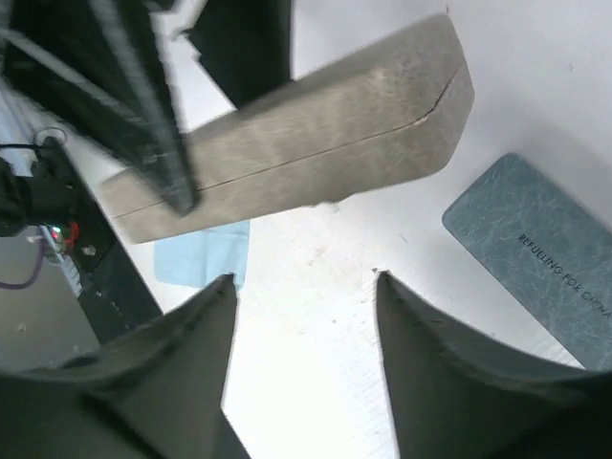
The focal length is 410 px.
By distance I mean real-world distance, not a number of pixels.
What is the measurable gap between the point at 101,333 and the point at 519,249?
19.75 inches

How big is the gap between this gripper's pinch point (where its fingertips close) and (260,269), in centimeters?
25.8

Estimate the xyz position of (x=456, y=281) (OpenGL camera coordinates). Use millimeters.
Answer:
(113, -39, -312)

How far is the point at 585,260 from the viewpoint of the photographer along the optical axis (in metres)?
0.240

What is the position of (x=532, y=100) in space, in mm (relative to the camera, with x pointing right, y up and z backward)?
(156, 90, -283)

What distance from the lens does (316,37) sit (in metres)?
0.364

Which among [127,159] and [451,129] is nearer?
[451,129]

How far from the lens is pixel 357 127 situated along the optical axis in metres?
0.117

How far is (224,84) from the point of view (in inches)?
8.56

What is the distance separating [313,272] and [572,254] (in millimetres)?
203

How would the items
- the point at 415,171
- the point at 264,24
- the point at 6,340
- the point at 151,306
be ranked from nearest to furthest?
the point at 415,171 → the point at 264,24 → the point at 151,306 → the point at 6,340

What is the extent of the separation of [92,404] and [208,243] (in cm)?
38.9

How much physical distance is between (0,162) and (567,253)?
56.6 centimetres

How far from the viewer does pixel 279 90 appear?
0.548ft

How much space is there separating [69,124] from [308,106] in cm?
9.7

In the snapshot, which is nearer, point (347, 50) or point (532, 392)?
point (532, 392)

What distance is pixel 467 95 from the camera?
0.484 ft

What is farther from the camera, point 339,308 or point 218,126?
point 339,308

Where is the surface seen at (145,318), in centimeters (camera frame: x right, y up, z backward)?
(-19.5, -10.6, -48.8)

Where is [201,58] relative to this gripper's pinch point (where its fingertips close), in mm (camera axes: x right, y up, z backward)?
(-53, 108, -68)

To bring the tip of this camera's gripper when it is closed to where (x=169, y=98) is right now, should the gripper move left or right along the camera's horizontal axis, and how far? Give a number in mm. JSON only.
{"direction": "left", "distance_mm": 44}

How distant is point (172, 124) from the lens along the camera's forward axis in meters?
0.144

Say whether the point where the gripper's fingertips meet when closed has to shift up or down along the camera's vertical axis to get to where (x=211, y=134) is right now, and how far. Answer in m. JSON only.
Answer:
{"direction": "up", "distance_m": 0.052}

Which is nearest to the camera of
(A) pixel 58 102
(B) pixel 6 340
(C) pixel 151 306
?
(A) pixel 58 102

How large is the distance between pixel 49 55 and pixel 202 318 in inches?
4.30

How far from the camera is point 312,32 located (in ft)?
1.202

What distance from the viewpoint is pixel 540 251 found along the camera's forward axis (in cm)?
25.1
